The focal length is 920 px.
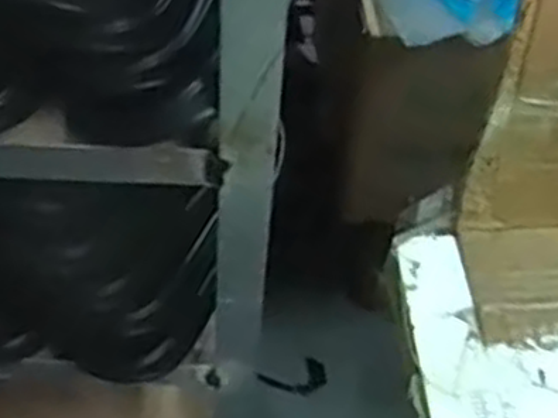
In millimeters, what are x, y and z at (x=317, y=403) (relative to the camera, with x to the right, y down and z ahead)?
(50, 259, 1276)

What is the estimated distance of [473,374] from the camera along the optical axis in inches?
21.82

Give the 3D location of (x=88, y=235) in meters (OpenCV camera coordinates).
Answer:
(-0.118, 0.016, 0.571)

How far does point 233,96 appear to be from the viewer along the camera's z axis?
0.437 meters

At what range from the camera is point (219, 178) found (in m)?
0.490

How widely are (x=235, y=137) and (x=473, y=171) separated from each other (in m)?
0.187

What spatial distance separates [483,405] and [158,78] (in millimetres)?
264

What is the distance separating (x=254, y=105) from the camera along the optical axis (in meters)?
0.444

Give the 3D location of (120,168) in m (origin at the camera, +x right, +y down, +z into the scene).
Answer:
(-0.085, -0.022, 0.493)

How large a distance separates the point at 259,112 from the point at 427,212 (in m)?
0.201

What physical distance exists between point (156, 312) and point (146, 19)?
0.744ft

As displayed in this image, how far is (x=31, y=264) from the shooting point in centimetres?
58.3

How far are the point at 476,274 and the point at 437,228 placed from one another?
0.131ft

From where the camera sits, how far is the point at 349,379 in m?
1.271

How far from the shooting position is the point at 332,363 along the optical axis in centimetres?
128.5

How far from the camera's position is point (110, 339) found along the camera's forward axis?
24.68 inches

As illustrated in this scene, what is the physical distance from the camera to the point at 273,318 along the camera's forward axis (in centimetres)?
131.0
